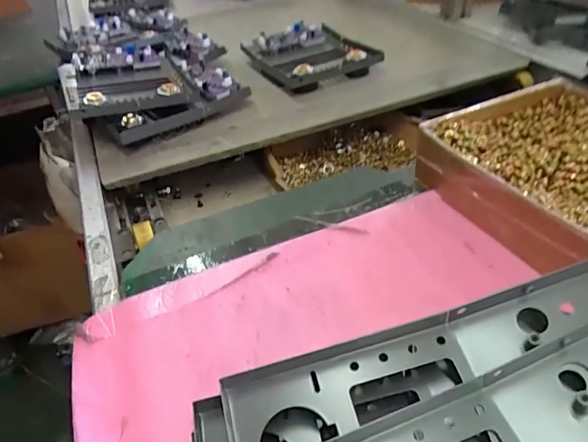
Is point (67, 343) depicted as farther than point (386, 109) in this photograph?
Yes

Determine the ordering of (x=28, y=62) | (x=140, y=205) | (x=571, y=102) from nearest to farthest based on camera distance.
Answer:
(x=571, y=102)
(x=140, y=205)
(x=28, y=62)

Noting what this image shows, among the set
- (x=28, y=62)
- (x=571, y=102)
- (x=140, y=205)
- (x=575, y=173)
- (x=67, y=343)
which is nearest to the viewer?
(x=575, y=173)

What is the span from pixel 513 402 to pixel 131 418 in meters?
0.21

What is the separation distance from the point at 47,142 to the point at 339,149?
16.83 inches

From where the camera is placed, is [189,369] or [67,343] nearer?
[189,369]

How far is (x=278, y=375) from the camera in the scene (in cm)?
21.6

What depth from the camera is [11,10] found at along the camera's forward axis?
1.02 meters

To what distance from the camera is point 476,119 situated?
1.374 feet

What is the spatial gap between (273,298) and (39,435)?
43.15 inches

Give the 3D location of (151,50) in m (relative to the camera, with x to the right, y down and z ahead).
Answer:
(-0.222, -0.265, 0.717)

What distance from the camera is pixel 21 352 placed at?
47.23 inches

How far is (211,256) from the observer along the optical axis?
15.19 inches

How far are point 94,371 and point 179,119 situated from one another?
1.170 ft

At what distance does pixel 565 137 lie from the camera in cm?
39.1

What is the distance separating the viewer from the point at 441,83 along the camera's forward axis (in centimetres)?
66.9

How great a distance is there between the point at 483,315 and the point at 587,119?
0.953 feet

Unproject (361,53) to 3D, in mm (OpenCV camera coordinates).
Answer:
(93, -232, 637)

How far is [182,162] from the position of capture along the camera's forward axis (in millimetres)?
533

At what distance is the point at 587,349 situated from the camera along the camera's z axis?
0.20 meters

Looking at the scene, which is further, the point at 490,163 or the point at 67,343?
the point at 67,343

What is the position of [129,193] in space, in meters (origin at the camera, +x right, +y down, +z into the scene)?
(-0.209, -0.034, 0.584)

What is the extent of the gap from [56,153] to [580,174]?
2.198 ft
